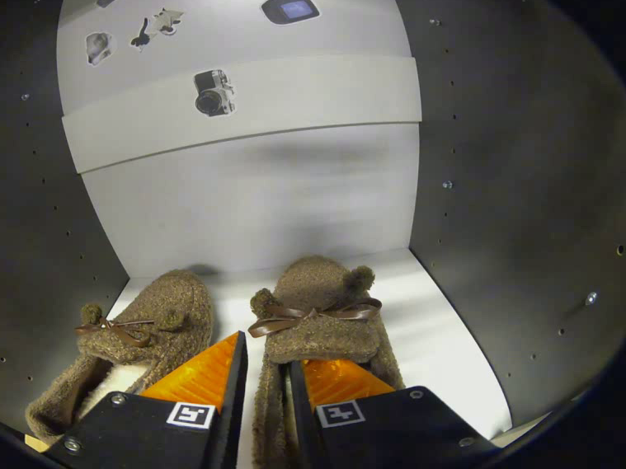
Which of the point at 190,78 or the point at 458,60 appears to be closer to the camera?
the point at 458,60

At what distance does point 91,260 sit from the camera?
197 mm

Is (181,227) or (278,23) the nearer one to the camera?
(278,23)

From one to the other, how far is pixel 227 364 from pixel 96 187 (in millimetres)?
224

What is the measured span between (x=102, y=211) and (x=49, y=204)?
6.6cm

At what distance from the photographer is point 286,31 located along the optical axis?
6.20 inches

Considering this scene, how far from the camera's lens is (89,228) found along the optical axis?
0.648ft

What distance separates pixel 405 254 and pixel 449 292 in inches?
3.18

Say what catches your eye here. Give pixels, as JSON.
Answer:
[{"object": "cabinet", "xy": [2, 246]}]

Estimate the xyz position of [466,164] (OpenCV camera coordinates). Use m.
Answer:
(0.115, -0.056, 0.170)

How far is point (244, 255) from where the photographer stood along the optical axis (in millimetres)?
260

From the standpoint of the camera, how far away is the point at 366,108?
200 mm

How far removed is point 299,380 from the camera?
95mm

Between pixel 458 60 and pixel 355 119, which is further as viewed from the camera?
pixel 355 119

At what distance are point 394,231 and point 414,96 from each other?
0.153 metres

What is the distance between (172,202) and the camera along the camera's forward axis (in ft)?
0.714

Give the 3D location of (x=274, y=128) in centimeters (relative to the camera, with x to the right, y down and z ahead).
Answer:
(-2.8, -9.7, 19.9)

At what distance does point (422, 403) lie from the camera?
65 mm
